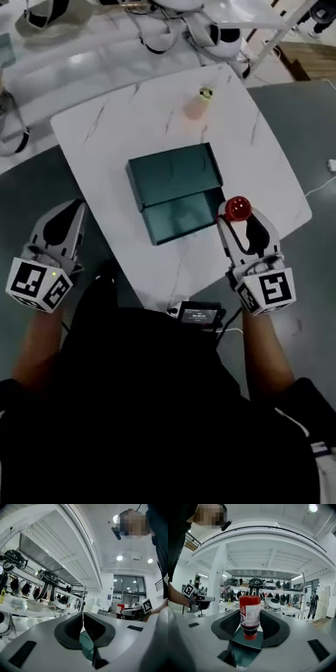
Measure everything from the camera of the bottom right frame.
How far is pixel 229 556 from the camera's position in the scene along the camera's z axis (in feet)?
6.33

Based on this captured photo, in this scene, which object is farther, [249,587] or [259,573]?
[259,573]

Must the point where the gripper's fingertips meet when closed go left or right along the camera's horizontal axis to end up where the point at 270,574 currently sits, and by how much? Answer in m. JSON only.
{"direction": "right", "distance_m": 0.485}

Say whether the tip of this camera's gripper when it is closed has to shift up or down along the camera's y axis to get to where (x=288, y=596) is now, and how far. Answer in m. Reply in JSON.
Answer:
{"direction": "down", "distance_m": 0.211}

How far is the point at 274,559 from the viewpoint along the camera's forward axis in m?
1.96

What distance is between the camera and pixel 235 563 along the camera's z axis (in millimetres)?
2560

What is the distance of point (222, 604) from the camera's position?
1.02 m

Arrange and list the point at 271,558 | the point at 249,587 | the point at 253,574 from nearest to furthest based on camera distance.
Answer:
the point at 249,587 < the point at 253,574 < the point at 271,558

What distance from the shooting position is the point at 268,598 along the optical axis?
104.2cm

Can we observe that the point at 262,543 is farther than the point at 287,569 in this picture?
No

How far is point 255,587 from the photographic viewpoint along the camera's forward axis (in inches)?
33.62

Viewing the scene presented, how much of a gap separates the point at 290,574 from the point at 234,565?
2.81m

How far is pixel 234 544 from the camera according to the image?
1.09 m

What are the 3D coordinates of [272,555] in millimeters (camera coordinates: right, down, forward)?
(737, -1148, 1522)

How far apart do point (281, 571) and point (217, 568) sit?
53.44 inches

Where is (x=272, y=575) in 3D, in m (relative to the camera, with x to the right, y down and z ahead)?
(0.544, -0.319, 1.228)

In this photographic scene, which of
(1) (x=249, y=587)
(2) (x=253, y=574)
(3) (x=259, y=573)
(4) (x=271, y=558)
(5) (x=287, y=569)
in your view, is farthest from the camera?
(5) (x=287, y=569)

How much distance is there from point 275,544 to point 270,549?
492 mm

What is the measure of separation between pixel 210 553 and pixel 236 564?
4.910 ft

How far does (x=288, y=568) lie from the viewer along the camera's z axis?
96.27 inches

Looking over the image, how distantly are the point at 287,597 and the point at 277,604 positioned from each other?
0.79 metres

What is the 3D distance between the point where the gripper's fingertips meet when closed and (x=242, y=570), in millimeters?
1024

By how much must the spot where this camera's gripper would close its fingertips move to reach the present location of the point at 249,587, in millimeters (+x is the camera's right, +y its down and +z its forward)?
(-35, -60, 796)

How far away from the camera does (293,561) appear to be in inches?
68.38

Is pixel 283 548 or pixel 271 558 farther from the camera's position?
pixel 271 558

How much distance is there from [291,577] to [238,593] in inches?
63.01

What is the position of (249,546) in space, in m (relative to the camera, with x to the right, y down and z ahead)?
(-0.055, -1.191, 1.180)
